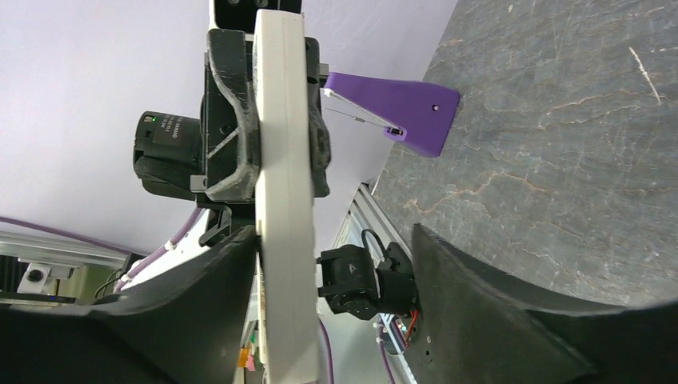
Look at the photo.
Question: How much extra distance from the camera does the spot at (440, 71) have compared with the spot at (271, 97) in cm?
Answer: 46.3 cm

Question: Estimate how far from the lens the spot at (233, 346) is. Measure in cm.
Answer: 11.4 cm

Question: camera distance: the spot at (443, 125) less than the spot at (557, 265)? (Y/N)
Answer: N

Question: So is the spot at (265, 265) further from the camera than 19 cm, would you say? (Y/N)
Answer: N

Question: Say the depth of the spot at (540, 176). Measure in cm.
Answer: 37.6 cm

